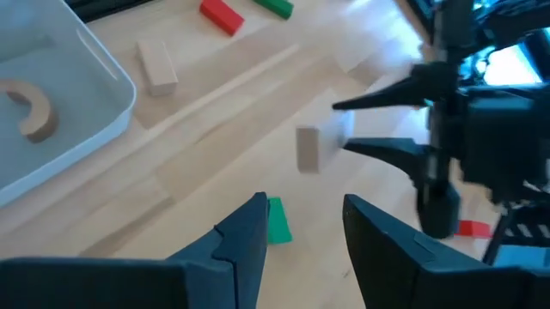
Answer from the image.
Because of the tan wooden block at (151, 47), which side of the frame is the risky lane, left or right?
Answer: left
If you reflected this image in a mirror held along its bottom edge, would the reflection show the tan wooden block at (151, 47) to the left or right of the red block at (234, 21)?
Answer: left
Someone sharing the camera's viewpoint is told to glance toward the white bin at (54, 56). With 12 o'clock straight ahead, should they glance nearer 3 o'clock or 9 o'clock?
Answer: 9 o'clock
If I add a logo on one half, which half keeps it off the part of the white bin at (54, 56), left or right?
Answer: right
